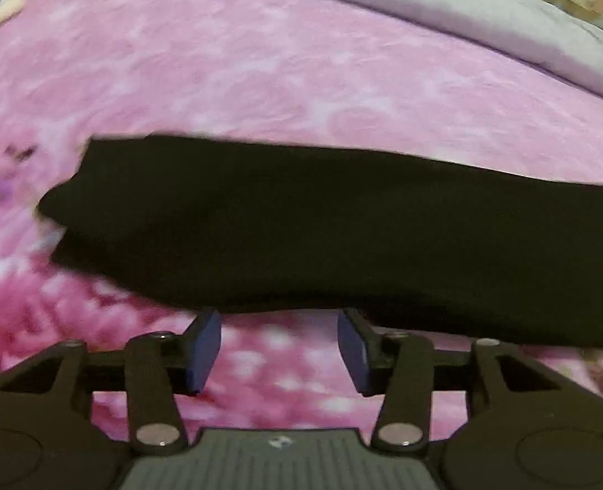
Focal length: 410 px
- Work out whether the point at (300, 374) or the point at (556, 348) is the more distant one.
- the point at (556, 348)
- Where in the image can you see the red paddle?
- no red paddle in this image
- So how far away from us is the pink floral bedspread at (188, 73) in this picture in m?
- approx. 0.446 metres
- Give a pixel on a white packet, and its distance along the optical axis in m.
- no white packet visible
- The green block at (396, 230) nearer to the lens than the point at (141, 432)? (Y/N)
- no green block in this image
